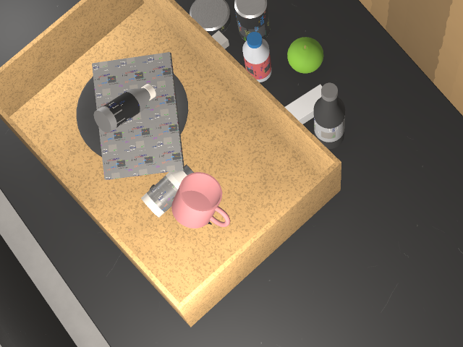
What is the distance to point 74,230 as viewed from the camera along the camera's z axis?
2129 millimetres

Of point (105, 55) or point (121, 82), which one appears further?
point (105, 55)

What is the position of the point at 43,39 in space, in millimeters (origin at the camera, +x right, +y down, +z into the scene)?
(-370, -264, 2092)

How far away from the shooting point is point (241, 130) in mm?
2164

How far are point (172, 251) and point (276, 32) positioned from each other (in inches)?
20.30

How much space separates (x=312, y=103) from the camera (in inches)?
83.94

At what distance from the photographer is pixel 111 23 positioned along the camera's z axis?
224.0cm

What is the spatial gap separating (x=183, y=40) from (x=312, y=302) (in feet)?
2.02

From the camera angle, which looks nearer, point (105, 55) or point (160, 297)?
point (160, 297)

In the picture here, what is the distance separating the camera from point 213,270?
2076 millimetres

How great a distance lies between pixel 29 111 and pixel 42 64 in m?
0.12

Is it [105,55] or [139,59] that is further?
[105,55]

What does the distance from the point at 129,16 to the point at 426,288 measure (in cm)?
84.4

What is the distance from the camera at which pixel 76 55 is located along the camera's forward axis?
223.0 cm

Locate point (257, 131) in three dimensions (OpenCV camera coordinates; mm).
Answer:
(52, -86, 2161)

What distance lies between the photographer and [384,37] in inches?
86.83

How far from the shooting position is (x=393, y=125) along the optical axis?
84.35 inches
